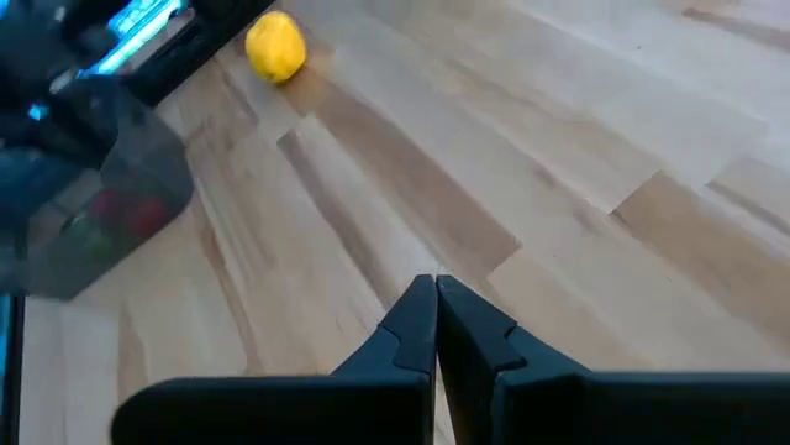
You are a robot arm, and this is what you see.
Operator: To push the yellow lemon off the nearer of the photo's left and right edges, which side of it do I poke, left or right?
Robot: Right.
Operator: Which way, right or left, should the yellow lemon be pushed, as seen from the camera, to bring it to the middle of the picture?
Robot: Right.
